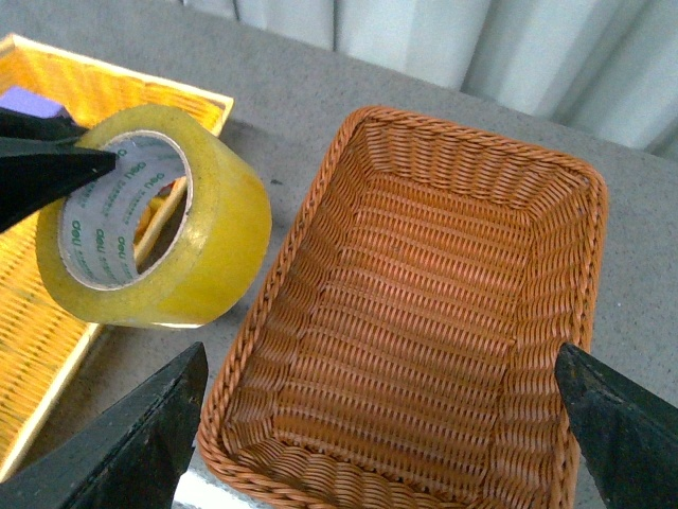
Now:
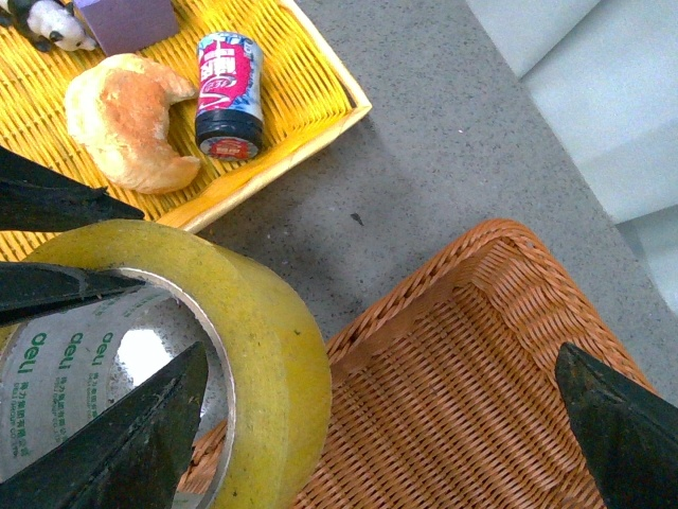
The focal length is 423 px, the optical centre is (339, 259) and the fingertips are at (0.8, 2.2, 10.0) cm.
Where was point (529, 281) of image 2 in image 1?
[407, 138]
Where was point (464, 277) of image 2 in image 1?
[369, 170]
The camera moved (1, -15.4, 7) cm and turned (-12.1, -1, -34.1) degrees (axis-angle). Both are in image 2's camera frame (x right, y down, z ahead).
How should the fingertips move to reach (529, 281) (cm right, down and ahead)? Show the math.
Same point in image 1: (407, 138)
Lens distortion: small
With the camera's turn undone = (407, 138) rotated by (12.1, 1, 34.1) degrees = (507, 107)
Parallax in y = 107 - 281 = -174 px
Pixels from centre = 107 - 259 = -152 px
Depth = (focal length · move down - pixels from centre · move ahead) / parallax = (423 · (-15.4) - (-152) · 7) / (-174) = (-6514.2 - (-1064)) / (-174) = -5450.2 / (-174) = 31.3 cm
Right of the camera = (x - centre x) · depth / focal length = (529 - 339) · 31.3 / 423 = 14.1 cm
Down from the camera = (y - centre y) · depth / focal length = (281 - 259) · 31.3 / 423 = 1.6 cm
From the fingertips = (right, down, depth) - fingertips = (14.1, 1.6, 31.3) - (0.8, 2.2, 10.0) = (13.3, -0.6, 21.3) cm
Is that point where the fingertips would close? no
